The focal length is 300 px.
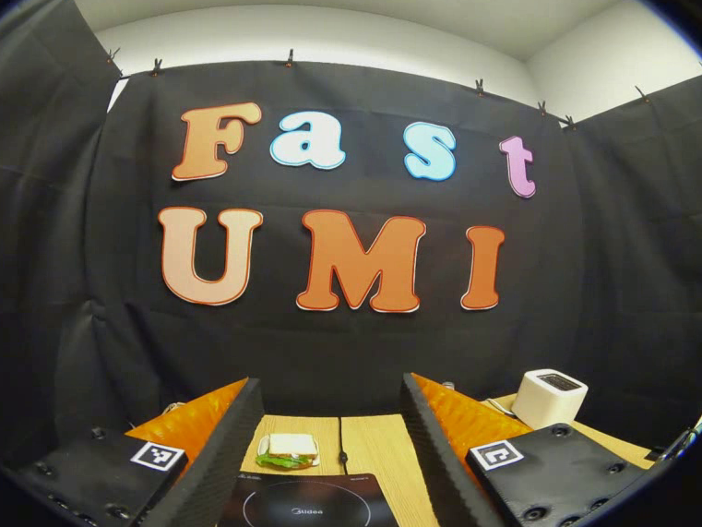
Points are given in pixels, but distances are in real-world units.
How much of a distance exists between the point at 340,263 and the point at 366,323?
0.202 m

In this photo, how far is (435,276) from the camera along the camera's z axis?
2.807ft

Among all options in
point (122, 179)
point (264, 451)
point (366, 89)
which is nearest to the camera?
point (264, 451)

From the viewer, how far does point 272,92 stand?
0.867 metres

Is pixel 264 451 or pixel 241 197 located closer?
pixel 264 451

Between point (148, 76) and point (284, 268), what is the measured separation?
42.80 inches

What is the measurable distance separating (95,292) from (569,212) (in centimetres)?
173.8

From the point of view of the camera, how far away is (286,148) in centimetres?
84.0

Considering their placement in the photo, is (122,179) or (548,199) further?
(548,199)

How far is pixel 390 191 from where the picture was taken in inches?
34.28

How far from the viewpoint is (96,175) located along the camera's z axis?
62.8 centimetres

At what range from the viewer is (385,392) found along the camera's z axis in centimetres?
81.7

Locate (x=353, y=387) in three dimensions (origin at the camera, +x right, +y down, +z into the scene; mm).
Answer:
(14, 409, 792)

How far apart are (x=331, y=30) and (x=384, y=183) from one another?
99.4cm

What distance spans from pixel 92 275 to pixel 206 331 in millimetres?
391

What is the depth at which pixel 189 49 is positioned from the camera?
82.9 centimetres

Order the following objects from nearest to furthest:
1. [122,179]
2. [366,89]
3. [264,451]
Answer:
[264,451]
[122,179]
[366,89]

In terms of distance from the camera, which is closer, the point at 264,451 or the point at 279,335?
the point at 264,451

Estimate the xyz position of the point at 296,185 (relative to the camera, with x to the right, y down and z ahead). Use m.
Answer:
(-0.157, -0.257, 0.824)

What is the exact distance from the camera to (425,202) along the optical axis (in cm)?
88.3

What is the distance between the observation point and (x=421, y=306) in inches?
32.91

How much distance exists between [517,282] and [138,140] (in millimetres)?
1443

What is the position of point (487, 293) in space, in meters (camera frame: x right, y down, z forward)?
(0.449, 0.113, 0.893)
